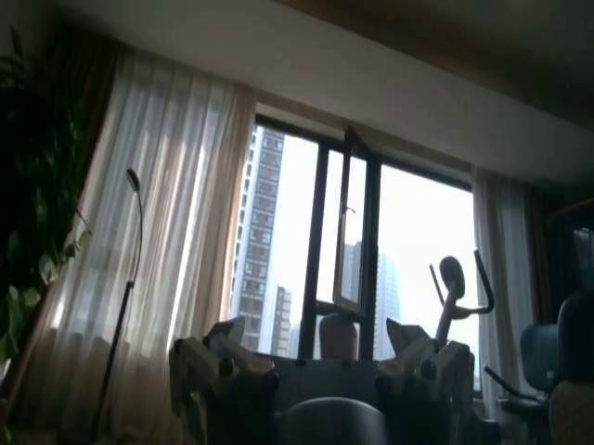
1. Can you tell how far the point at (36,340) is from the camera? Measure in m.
2.03
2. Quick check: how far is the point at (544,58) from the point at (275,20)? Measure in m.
1.98
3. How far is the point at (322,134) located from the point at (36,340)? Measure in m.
2.65
